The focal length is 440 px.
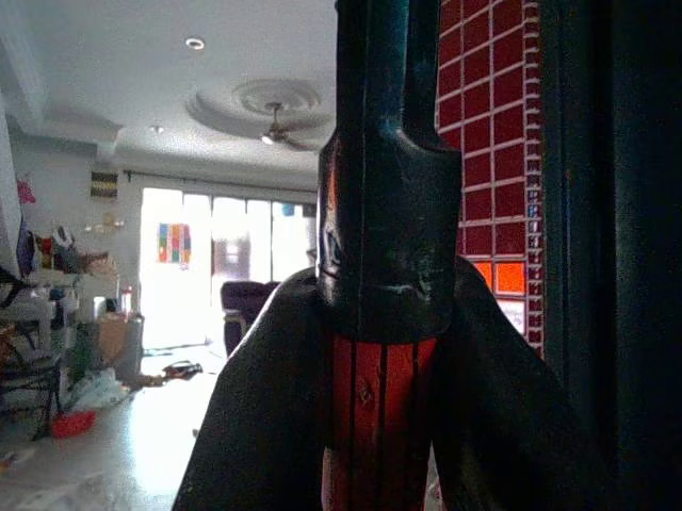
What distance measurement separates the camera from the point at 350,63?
0.201 feet

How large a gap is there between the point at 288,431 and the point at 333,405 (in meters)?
0.018

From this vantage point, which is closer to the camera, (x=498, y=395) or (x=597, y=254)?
(x=498, y=395)

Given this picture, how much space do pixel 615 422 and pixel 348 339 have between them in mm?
675

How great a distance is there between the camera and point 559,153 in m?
0.581

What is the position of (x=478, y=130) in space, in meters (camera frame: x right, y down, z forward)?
(0.200, -0.186, 0.636)

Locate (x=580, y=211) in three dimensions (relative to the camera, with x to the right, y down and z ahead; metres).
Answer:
(0.326, -0.062, 0.591)

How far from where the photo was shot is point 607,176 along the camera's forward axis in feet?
1.974

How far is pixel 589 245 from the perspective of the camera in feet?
1.957

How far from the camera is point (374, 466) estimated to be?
7.5cm

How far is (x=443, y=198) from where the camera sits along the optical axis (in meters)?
0.062

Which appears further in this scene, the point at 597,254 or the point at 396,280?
the point at 597,254

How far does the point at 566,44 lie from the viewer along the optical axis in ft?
1.899

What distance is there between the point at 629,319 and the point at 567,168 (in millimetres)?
224

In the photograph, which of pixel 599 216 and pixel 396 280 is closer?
pixel 396 280

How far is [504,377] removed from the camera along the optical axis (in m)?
0.059

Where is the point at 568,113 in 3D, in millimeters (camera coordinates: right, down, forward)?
(306, -194, 582)

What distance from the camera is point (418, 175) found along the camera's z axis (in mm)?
60

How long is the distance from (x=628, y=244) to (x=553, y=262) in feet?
0.362
